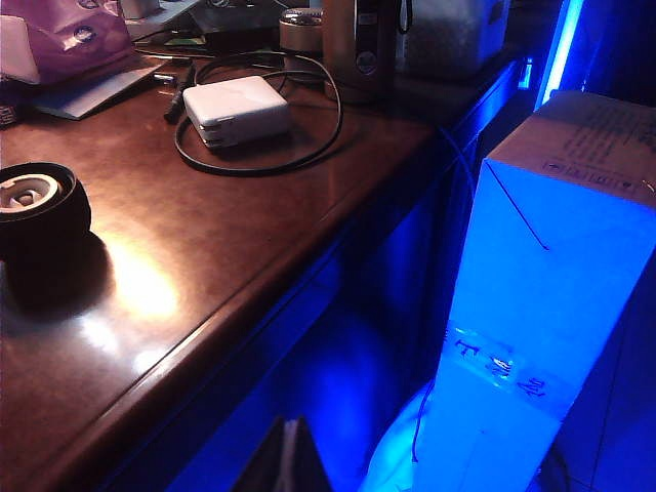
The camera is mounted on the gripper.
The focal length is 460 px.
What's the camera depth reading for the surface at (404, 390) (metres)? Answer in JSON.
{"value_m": 0.984}
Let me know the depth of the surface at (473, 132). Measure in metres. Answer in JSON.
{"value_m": 0.515}
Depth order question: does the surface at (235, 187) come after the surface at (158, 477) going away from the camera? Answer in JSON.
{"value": true}
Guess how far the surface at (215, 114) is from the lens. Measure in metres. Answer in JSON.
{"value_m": 0.397}
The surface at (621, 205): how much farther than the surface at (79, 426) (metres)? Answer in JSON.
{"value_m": 0.084}
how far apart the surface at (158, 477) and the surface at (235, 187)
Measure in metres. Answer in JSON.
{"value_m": 0.207}
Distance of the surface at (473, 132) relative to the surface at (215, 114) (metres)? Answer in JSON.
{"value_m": 0.280}
